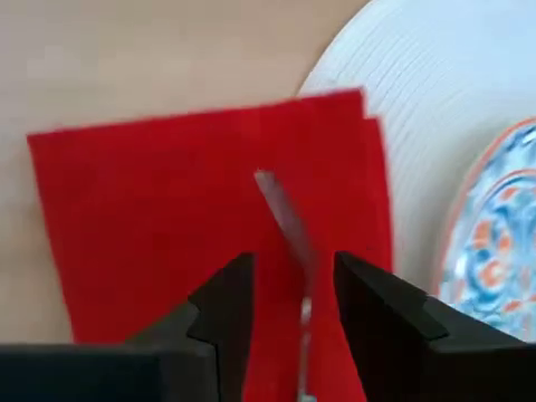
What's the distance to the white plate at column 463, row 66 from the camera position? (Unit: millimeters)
186 millimetres
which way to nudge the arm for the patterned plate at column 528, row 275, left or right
right
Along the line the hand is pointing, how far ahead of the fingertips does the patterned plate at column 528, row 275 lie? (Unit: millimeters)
87 millimetres
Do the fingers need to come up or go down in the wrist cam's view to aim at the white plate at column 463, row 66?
up
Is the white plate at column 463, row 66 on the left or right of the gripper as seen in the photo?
right
